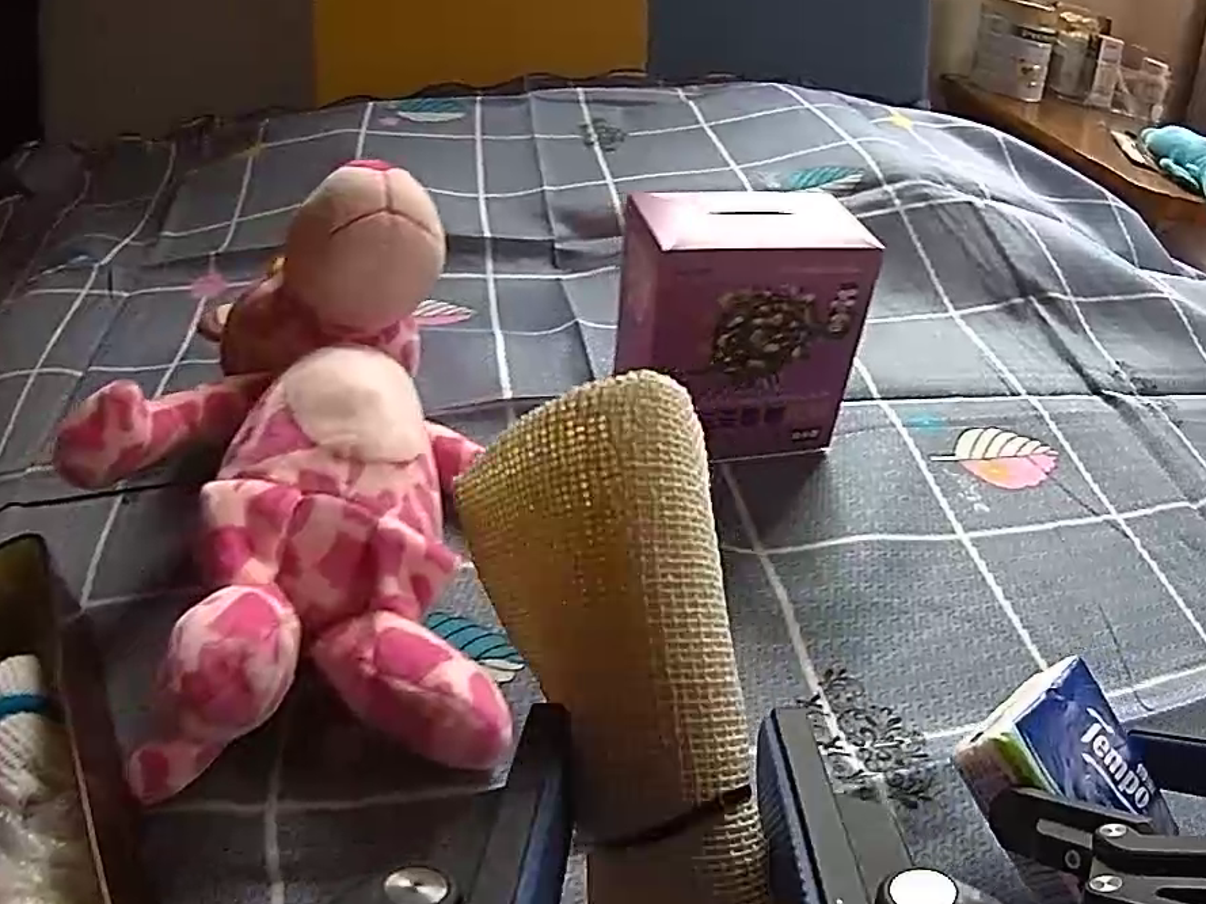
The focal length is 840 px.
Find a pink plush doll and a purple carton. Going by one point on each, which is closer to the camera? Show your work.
Pink plush doll: pixel (327, 551), depth: about 25.0 cm
Purple carton: pixel (741, 295), depth: about 33.7 cm
Comparison: 25.0 < 33.7
Closer to the camera: pink plush doll
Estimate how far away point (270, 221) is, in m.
0.573
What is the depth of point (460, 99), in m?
0.721
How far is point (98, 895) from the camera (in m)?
0.178
